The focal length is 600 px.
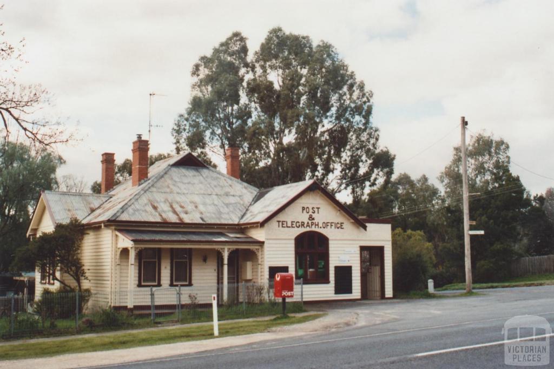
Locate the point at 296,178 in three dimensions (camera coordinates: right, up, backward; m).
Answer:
(1.56, 0.46, -49.03)

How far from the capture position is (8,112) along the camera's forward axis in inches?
616

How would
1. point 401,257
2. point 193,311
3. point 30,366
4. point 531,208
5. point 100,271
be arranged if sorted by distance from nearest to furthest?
1. point 30,366
2. point 193,311
3. point 100,271
4. point 401,257
5. point 531,208

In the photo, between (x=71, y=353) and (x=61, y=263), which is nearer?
(x=71, y=353)

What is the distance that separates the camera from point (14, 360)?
1395 cm

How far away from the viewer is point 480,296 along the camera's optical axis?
27.8 m

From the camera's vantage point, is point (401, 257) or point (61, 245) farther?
point (401, 257)

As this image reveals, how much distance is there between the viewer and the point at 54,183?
49.0 metres

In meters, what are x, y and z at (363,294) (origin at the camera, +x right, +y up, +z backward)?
(4.42, -5.61, -30.88)

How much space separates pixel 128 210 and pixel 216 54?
30.2m

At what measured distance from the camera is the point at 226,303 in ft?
80.9

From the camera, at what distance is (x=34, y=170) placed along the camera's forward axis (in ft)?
155

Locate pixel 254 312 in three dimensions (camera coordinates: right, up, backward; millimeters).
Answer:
(-840, -4786, -22547)

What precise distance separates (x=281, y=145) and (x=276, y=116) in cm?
360

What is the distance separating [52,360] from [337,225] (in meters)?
17.6

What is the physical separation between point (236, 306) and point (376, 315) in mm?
5849

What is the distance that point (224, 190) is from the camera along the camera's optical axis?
31234mm

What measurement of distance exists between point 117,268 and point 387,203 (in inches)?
1735

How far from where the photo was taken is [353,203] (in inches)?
2037

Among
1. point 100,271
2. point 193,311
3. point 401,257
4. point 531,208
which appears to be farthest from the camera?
point 531,208

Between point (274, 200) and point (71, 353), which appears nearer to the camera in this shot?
point (71, 353)

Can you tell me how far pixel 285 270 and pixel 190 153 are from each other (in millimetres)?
9021

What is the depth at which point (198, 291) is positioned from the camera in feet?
86.5
